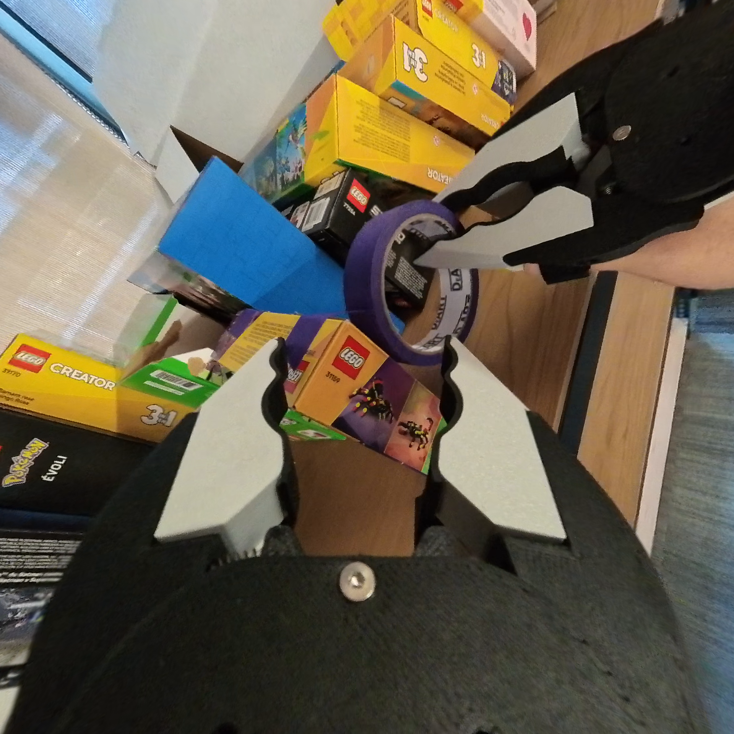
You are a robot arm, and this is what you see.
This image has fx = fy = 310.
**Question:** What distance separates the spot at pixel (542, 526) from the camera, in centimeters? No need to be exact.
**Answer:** 6 cm

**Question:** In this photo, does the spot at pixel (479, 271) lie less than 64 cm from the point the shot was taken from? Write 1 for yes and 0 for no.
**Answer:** 1

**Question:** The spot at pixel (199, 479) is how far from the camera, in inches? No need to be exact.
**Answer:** 3 in

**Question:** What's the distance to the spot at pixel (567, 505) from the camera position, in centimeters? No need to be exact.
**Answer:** 6 cm

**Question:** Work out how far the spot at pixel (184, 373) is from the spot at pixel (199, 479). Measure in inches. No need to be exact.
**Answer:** 7 in

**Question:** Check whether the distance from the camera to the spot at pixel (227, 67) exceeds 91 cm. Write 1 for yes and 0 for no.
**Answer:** 0

